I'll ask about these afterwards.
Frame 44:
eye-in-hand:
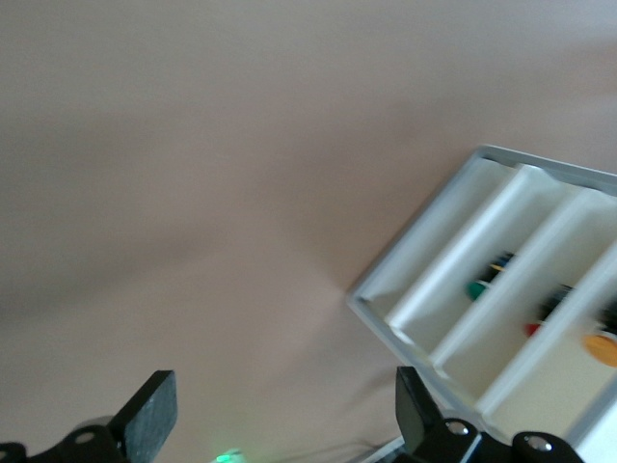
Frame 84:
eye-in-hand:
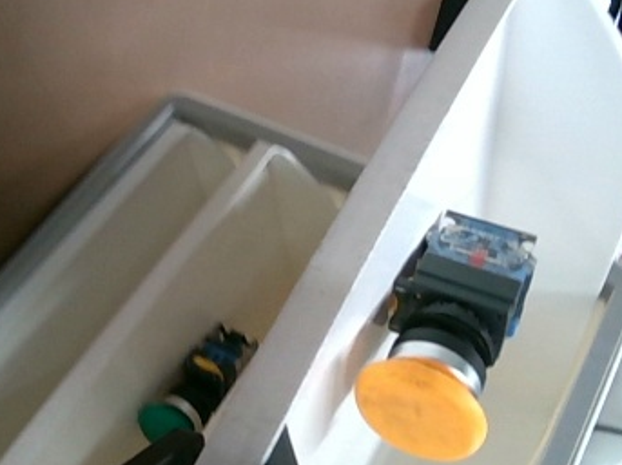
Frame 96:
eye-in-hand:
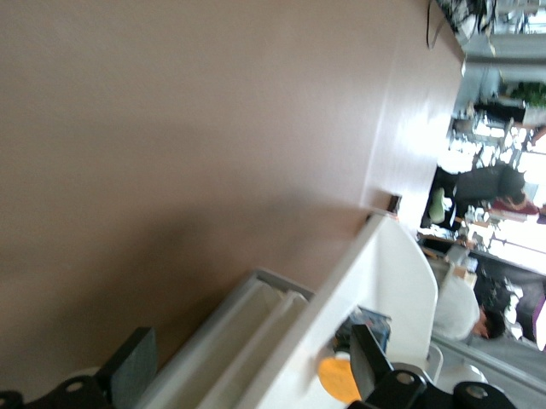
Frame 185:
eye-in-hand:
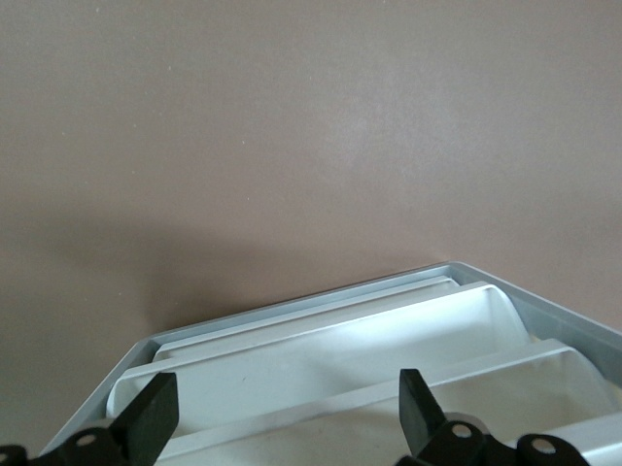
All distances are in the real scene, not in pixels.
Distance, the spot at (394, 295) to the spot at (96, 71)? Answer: 0.292 m.
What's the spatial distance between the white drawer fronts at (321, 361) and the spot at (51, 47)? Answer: 0.305 m.
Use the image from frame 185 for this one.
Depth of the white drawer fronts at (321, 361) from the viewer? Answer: 0.242 m.
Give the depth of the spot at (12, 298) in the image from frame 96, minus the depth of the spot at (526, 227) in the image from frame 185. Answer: -0.066 m.
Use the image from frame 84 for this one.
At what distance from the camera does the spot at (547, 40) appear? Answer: 0.261 m.
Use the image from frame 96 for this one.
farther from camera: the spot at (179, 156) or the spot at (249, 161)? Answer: The spot at (249, 161).
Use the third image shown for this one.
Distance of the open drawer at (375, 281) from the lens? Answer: 0.405 m.
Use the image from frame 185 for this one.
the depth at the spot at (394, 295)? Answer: 0.309 m.
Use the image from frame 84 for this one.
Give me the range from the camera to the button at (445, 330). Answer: 0.217 m.
